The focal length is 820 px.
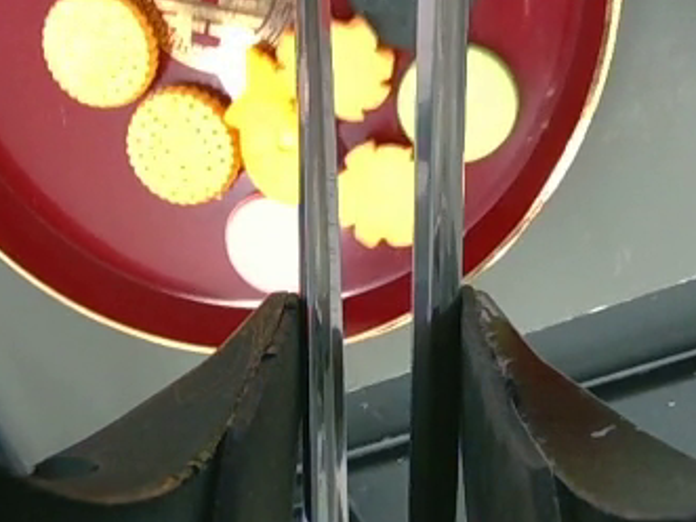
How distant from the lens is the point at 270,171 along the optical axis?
1.048 ft

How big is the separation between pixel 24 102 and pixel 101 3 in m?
0.068

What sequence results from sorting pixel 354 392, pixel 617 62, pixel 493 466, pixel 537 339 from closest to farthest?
1. pixel 493 466
2. pixel 617 62
3. pixel 537 339
4. pixel 354 392

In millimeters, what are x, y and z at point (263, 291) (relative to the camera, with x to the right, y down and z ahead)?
(-35, 13, 352)

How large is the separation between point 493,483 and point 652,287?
0.273 meters

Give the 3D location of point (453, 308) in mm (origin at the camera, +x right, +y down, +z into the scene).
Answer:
(16, 7, 126)

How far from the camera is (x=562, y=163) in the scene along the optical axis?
282 mm

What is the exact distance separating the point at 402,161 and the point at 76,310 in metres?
0.183

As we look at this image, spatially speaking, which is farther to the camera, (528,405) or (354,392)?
(354,392)

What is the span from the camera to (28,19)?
1.118ft

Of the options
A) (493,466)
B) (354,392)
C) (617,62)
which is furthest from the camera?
(354,392)

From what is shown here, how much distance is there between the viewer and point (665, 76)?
288 millimetres

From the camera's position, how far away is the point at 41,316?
0.402m

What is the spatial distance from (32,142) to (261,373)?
11.64 inches

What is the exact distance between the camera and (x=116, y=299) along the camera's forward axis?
0.365 metres

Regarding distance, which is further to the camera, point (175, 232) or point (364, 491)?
point (364, 491)

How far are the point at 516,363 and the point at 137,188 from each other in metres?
0.281

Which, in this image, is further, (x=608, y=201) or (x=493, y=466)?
(x=608, y=201)

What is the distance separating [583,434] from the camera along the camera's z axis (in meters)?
0.079

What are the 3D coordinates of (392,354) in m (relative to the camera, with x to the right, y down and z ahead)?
(0.020, 0.040, 0.363)

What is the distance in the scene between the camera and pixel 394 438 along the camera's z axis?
1.282 ft

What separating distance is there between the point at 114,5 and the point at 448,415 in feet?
0.892

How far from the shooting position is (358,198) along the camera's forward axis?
318mm
